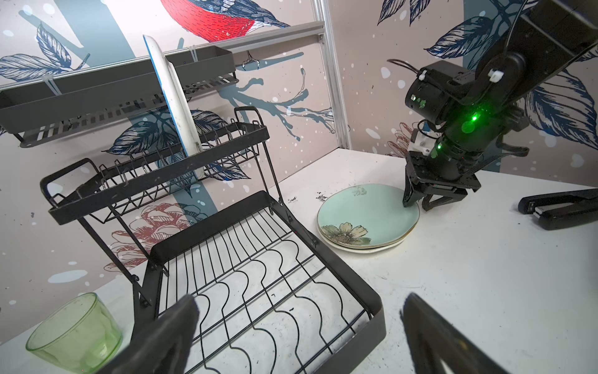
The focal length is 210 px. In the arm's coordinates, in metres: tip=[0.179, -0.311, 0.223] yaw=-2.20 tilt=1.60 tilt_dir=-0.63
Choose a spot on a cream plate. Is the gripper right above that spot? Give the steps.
Cream plate: at (362, 251)
Spot straight below the gripper: below the image
Offset right in the image ≈ 0.070 m
Offset up in the image ≈ 0.223 m
Image right, in the arm's axes = (cos(yaw), sin(yaw)) = (cos(-2.20), sin(-2.20)) = (-0.589, -0.808)
Image up, in the arm's axes = (-sin(yaw), cos(yaw)) = (0.808, -0.589)
Move = offset right × image right + offset up × image up = 0.070 × (-0.589, -0.808) + 0.223 × (0.808, -0.589) = (0.139, -0.188) m
New position = tip + move = (0.179, -0.311) + (0.139, -0.188) = (0.318, -0.499) m
Length of the move = √(0.139² + (-0.188)²) = 0.234 m
Lined up (within 0.02 m)? 0.234 ≥ 0.02, so no
